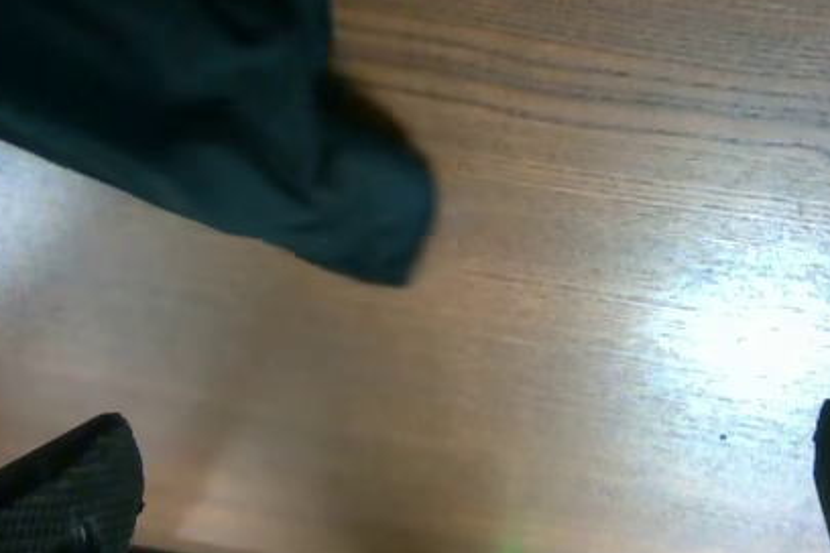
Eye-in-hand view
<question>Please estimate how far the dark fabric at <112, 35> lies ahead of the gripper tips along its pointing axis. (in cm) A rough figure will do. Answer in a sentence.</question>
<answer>Looking down the gripper's axis, the fingertips are behind the dark fabric at <112, 35> by 17 centimetres.</answer>
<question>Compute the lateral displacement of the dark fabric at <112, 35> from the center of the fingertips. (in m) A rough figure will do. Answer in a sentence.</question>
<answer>Seen from the wrist camera, the dark fabric at <112, 35> is offset from the fingertips by 0.12 metres to the left.</answer>
